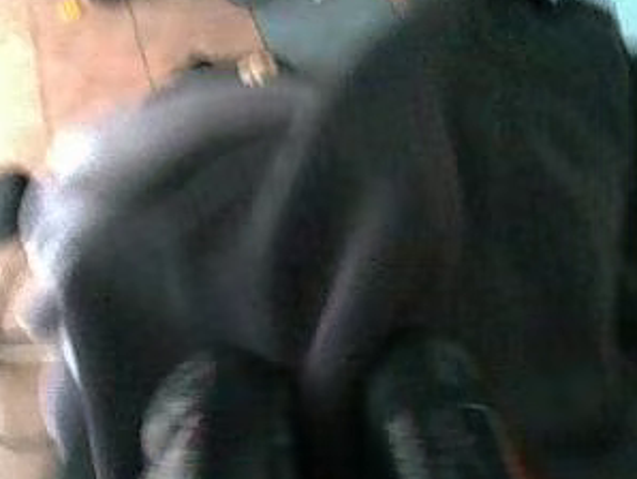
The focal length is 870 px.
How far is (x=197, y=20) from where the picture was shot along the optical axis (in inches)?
51.05

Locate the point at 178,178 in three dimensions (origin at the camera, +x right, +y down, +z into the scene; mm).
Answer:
(-19, -8, 117)

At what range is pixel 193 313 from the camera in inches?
3.99

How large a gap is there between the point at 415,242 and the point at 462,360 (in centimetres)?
1.5

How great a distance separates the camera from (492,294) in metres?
0.107

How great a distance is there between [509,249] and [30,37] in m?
1.456

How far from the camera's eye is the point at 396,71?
0.108 metres

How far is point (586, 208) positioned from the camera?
0.121m

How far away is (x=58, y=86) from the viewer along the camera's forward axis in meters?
1.335

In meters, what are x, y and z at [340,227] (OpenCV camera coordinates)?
(0.002, -0.001, 0.095)

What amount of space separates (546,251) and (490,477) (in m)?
0.053

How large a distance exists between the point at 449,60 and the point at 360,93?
0.021 metres

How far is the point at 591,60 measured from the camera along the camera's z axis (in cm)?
14.6

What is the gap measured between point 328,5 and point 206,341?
1.159 metres

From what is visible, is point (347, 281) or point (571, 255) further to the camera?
point (571, 255)

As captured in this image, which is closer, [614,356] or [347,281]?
[347,281]

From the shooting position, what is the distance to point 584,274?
115 millimetres

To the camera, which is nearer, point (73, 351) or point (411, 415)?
point (411, 415)

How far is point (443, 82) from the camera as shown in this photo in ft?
0.376

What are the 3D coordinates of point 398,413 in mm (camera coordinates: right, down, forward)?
(7, 15, 74)
